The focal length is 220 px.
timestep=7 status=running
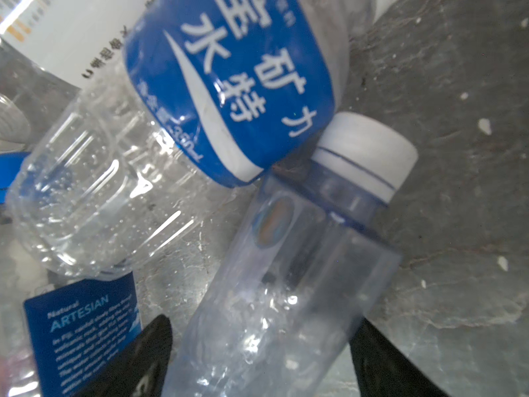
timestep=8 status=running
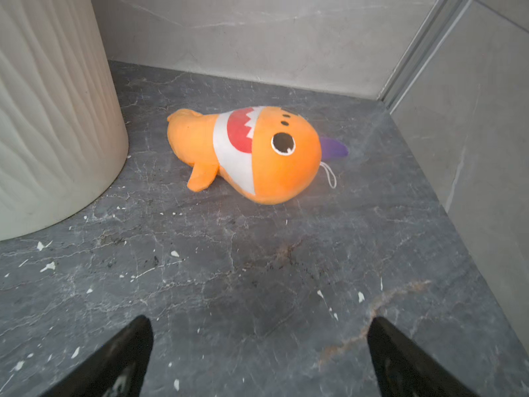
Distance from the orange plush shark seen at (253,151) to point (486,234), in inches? 15.0
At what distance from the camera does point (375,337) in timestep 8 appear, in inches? 3.5
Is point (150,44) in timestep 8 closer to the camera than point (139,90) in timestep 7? no
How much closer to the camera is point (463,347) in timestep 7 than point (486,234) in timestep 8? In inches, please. 9.3
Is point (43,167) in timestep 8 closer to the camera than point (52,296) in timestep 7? no
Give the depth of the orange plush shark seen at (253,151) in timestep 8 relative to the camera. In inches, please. 8.5
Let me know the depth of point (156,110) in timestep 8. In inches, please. 13.7
